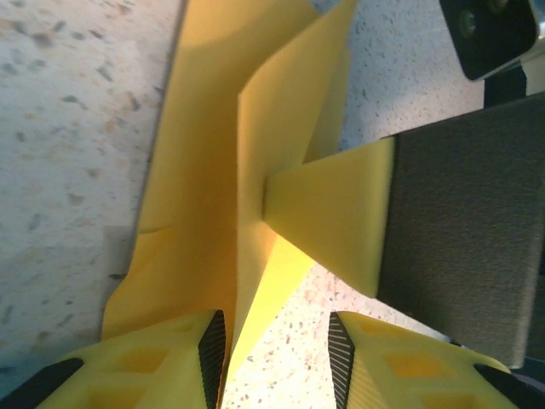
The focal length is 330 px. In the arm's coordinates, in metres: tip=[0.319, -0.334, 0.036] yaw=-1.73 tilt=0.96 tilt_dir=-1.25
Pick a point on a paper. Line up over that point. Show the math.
Paper: at (205, 170)
Where the gripper would land: (226, 307)
Offset right in the image ≈ -0.006 m
Offset up in the image ≈ 0.044 m
Image right, in the arm's axes = (cos(yaw), sin(yaw)) = (cos(-1.73), sin(-1.73)) = (-0.159, -0.987)
Image up, in the arm's axes = (-sin(yaw), cos(yaw)) = (0.987, -0.159)
Move = offset right × image right + offset up × image up = -0.006 × (-0.159, -0.987) + 0.044 × (0.987, -0.159) = (0.044, -0.001) m
Target = tip + move = (0.319, -0.334) + (0.044, -0.001) = (0.363, -0.335) m
Distance to move = √(0.044² + (-0.001)²) = 0.044 m
Already lined up (within 0.02 m)? 0.044 ≥ 0.02, so no
